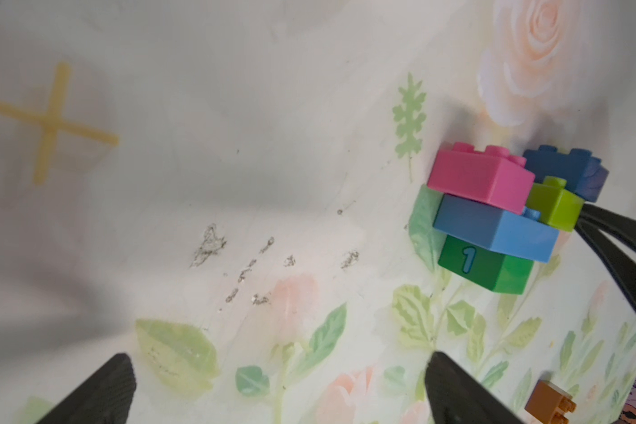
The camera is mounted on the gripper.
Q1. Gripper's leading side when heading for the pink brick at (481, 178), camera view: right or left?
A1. right

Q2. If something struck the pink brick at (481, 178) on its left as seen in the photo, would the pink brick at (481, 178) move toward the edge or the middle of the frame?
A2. the edge

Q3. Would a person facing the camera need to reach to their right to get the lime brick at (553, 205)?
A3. no

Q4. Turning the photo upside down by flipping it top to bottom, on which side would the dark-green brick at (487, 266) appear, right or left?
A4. right

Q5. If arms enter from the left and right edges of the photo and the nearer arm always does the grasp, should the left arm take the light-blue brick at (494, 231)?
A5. no

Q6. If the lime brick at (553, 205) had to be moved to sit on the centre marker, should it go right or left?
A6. left

